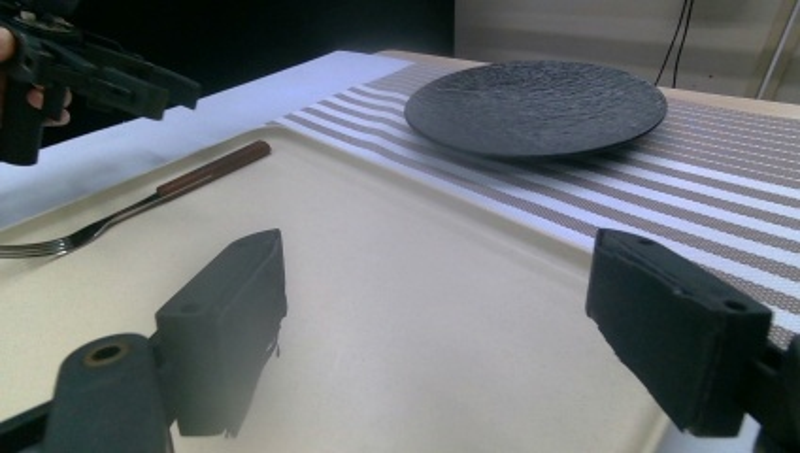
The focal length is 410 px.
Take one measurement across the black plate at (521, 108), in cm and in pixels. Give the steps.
True size ≈ 20.0 cm
Edges: (406, 108), (665, 108)
Size in pixels = 665 - 406 = 259 px
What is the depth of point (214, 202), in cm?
30.8
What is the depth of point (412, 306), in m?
0.201
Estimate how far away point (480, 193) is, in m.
0.278
